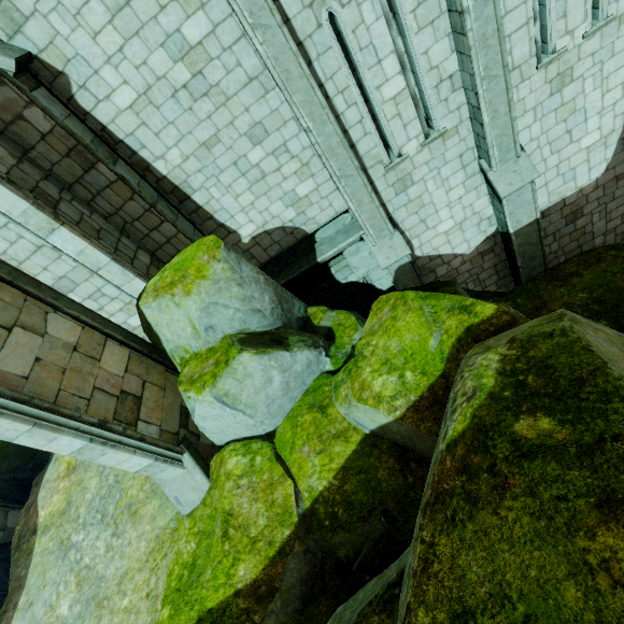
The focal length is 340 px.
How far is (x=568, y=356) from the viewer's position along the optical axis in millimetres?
3053

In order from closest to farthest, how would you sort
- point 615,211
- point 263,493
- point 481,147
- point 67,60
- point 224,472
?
point 263,493, point 224,472, point 67,60, point 481,147, point 615,211

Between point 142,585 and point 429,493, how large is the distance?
594 centimetres

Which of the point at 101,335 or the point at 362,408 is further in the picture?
the point at 101,335

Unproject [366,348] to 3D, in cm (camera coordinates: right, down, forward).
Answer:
(89, 59, 555)

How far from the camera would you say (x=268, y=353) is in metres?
5.74

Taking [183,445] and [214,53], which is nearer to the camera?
[183,445]

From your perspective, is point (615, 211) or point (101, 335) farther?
point (615, 211)

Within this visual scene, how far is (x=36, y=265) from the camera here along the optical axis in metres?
7.44

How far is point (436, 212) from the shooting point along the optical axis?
28.5ft

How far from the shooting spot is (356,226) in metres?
8.96

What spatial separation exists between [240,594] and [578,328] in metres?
5.26

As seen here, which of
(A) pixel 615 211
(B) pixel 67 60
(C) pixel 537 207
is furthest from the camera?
(A) pixel 615 211

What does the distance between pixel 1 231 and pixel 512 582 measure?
9249 millimetres

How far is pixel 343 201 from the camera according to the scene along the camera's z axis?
9249 mm

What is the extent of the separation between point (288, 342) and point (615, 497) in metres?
4.81

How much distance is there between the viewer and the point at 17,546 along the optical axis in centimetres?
860

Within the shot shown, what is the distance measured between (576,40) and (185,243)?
30.0 feet

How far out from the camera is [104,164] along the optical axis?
22.8 feet

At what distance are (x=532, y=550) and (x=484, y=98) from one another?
289 inches

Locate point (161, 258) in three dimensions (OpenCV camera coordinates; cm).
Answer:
(-367, -130, 863)

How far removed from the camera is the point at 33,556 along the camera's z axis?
801 centimetres

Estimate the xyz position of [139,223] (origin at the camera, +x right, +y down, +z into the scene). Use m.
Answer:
(-3.86, -1.98, 7.92)
